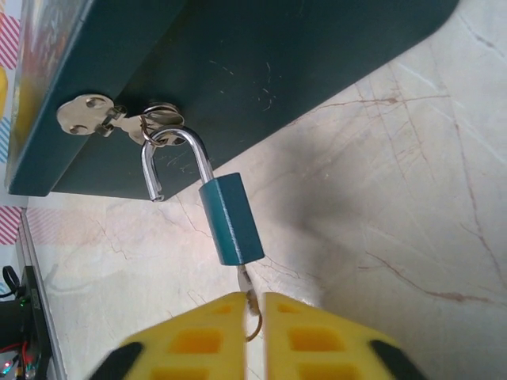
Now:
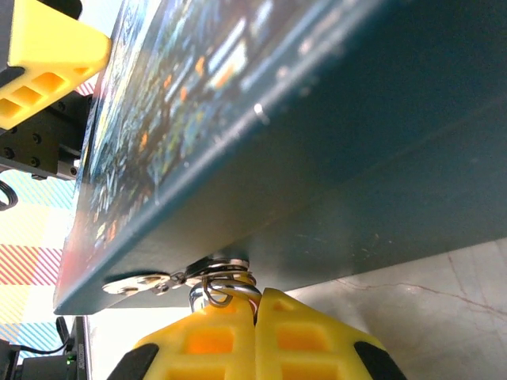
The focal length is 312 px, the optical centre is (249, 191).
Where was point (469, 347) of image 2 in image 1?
[363, 133]
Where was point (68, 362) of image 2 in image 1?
[22, 304]
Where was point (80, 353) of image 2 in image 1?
[34, 296]
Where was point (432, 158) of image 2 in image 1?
out of view
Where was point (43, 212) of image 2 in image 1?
out of view
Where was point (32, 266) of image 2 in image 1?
out of view
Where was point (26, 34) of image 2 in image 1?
out of view
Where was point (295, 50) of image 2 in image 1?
out of view
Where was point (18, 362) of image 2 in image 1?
out of view
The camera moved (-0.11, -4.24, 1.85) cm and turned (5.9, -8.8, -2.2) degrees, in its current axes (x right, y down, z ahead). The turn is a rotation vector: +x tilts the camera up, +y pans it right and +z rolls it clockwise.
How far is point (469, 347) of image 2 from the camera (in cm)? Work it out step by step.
In image 1: (363, 133)
Lens distortion: small
Without the rotation = (363, 133) rotated by (-5.9, 8.8, 2.2) degrees = (421, 168)
Parallax in y = 168 − 347 = -179 px
Pixels from centre = 168 − 191 = -23 px
Depth = (focal length × move down − pixels from centre × move ahead) ÷ parallax = (312 × (-4.24) − (-23) × 1.85) ÷ (-179) = (-1322.88 − (-42.55)) ÷ (-179) = -1280.33 ÷ (-179) = 7.2 cm
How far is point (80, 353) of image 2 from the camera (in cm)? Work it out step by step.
In image 1: (34, 296)
Lens distortion: small
Without the rotation = (34, 296) rotated by (-5.9, 8.8, 2.2) degrees = (88, 315)
Parallax in y = 315 − 353 = -38 px
Pixels from centre = 315 − 191 = 124 px
Depth = (focal length × move down − pixels from centre × move ahead) ÷ parallax = (312 × (-4.24) − 124 × 1.85) ÷ (-38) = (-1322.88 − 229.4) ÷ (-38) = -1552.28 ÷ (-38) = 40.8 cm
